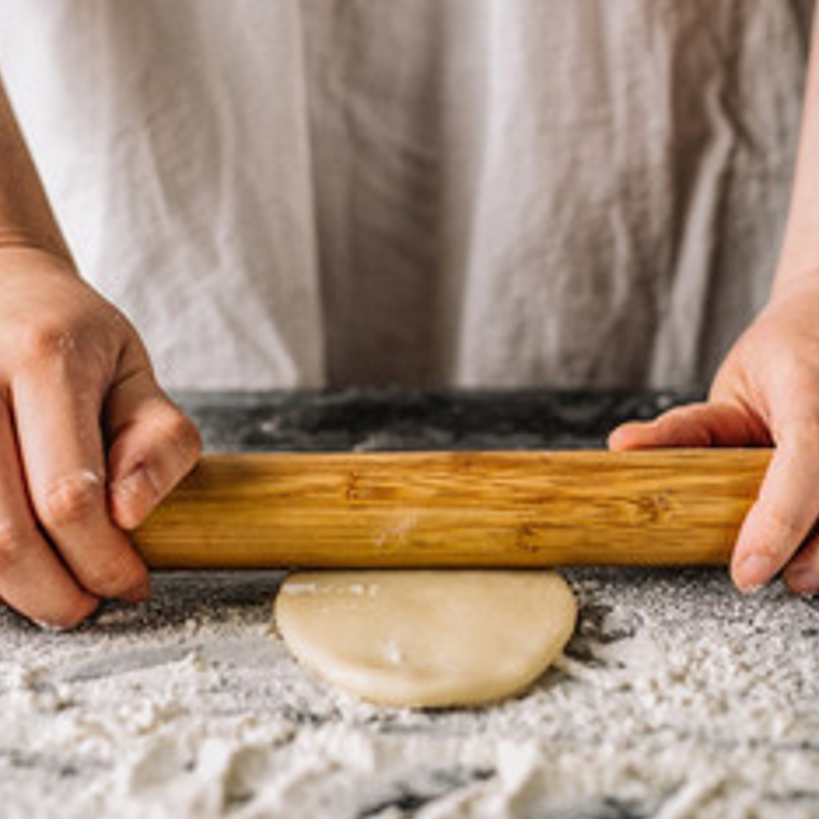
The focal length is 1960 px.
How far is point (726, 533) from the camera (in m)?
0.561
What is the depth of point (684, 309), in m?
0.805
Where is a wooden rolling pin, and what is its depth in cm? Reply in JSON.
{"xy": [554, 512], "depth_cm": 56.1}
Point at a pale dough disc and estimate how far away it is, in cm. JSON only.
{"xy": [425, 631], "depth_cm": 53.2}
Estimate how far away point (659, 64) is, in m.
0.767
